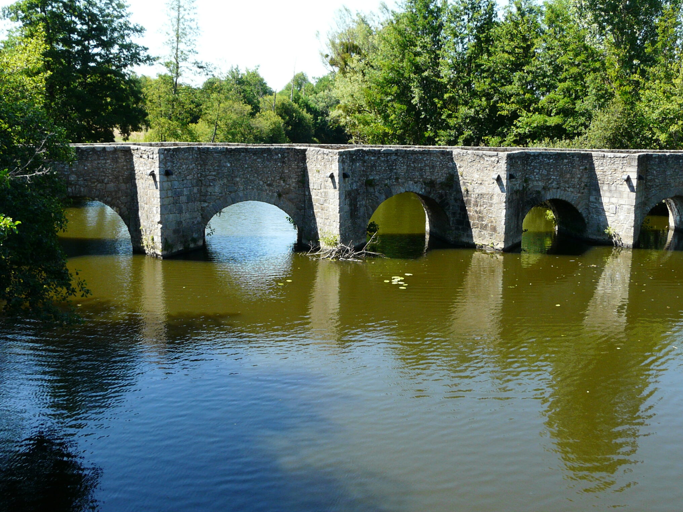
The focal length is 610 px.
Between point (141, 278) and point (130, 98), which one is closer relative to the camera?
point (141, 278)

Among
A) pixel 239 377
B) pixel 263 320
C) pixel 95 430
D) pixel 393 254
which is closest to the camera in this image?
pixel 95 430

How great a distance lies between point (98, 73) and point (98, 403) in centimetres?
2106

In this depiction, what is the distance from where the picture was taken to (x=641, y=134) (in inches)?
1090

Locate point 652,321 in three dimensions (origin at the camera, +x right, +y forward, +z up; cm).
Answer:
(697, 1382, -145)

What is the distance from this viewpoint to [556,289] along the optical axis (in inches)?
631

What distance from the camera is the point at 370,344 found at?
1222cm

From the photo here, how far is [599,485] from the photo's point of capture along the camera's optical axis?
26.1 feet

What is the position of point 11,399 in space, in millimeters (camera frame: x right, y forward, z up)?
(-5200, 9611, -2262)

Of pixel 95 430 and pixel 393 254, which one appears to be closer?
pixel 95 430

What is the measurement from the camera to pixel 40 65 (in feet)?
63.2

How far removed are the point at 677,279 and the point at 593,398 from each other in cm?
884

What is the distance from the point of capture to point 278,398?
387 inches

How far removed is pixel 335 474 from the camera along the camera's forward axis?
792 cm

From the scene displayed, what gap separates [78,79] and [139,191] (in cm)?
1065

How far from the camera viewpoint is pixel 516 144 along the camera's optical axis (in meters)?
30.4

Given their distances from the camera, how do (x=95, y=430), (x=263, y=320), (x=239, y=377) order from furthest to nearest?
(x=263, y=320) > (x=239, y=377) > (x=95, y=430)

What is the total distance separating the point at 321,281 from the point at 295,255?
2.97 metres

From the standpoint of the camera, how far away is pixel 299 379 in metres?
10.5

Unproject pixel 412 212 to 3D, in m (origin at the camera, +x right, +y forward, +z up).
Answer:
(3.27, 28.02, 2.00)

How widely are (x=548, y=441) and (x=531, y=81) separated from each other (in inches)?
964

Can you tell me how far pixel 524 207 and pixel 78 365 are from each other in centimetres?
1460

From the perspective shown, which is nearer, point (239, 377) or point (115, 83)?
point (239, 377)
